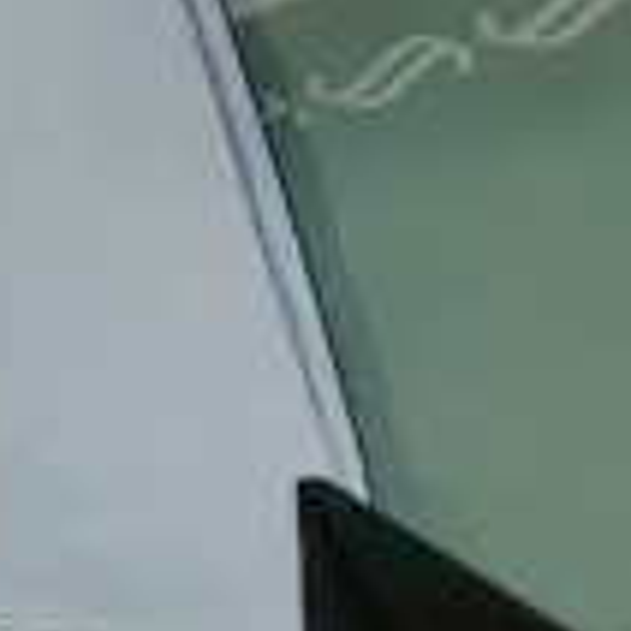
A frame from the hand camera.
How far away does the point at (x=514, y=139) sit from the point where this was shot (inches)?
9.6 inches.
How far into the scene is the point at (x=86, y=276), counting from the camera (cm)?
30.3 centimetres.
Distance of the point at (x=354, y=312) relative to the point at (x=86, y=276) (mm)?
67 millimetres.
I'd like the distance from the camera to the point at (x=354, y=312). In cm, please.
27.1 centimetres.
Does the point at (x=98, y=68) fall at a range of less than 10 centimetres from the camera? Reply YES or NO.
NO.
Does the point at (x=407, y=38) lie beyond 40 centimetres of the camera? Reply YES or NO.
NO.
